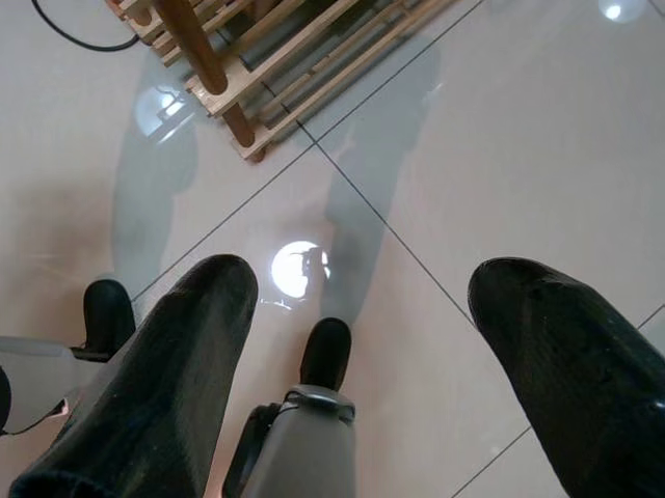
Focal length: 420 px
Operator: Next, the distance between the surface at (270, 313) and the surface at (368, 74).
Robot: 16.8in.
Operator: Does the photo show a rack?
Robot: Yes.
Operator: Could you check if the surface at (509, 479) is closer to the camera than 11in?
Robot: No.
